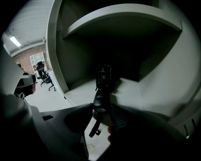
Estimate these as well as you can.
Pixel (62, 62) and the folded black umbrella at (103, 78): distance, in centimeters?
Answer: distance from pixel (62, 62) to the folded black umbrella at (103, 78) is roughly 16.0 cm
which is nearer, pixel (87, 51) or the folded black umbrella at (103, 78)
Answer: Of the two, pixel (87, 51) and the folded black umbrella at (103, 78), the one nearest the camera is the folded black umbrella at (103, 78).
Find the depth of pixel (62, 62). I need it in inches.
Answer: Along the camera's viewing axis, pixel (62, 62) is 5.5 in out.
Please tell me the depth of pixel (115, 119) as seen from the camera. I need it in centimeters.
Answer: Pixel (115, 119) appears at a camera distance of 6.9 cm.
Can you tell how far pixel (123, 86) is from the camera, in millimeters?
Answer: The camera is separated from pixel (123, 86) by 198 mm.
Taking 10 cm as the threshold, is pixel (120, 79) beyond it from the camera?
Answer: Yes.
